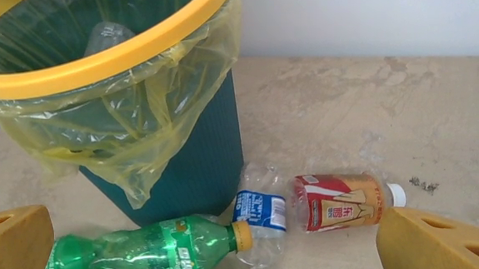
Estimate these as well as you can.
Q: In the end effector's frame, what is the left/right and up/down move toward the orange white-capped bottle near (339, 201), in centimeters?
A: right: 13.7 cm and down: 18.6 cm
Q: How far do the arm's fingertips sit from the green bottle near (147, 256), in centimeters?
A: 26.0 cm
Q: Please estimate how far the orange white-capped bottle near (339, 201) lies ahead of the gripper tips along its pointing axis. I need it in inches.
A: 8.1 in
